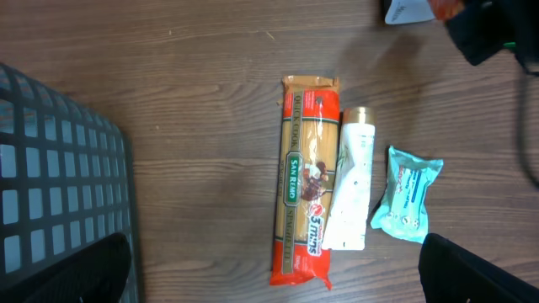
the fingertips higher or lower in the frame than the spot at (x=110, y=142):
lower
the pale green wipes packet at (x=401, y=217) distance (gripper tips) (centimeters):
36.1
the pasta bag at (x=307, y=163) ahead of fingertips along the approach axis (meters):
0.282
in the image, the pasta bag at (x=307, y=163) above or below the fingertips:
above
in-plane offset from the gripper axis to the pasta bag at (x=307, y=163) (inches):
2.2 right, 4.7 down
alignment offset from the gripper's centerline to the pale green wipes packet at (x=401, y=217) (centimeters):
19.0 right, 18.7 down
